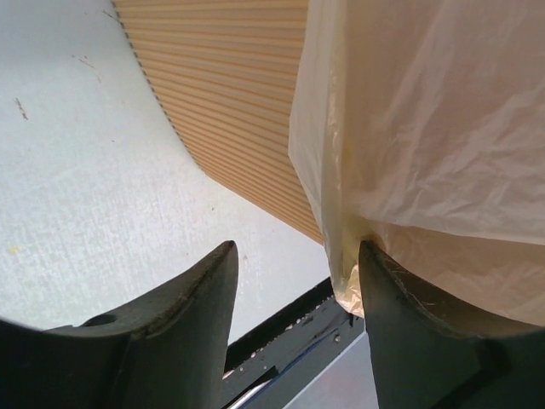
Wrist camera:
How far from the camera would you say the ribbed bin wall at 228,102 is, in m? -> Around 0.186 m.
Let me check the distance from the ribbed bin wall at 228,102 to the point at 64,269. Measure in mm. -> approx 141 mm
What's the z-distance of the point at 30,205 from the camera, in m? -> 0.202 m or so.
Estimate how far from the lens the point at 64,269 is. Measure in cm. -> Estimated at 22.5 cm.
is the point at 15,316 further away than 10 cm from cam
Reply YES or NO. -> YES.
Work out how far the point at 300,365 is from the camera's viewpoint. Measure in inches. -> The depth is 17.5 in.
